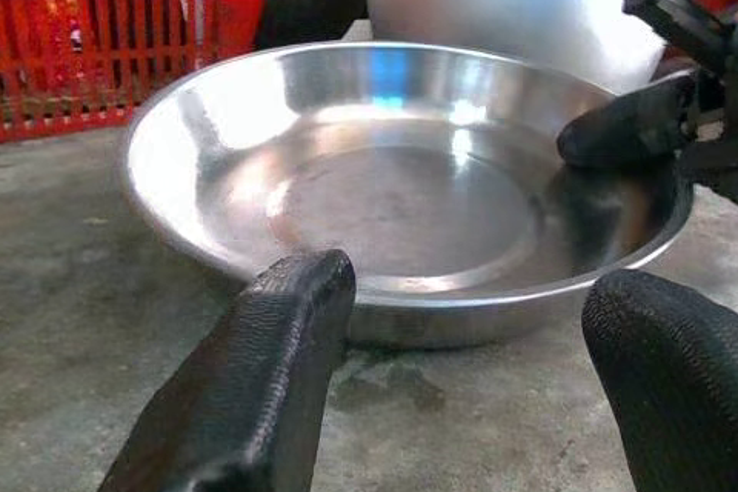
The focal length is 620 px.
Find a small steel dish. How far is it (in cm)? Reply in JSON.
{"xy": [405, 156], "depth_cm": 28.6}
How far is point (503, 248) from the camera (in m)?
0.231
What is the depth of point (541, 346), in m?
0.181
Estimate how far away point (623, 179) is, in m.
0.246
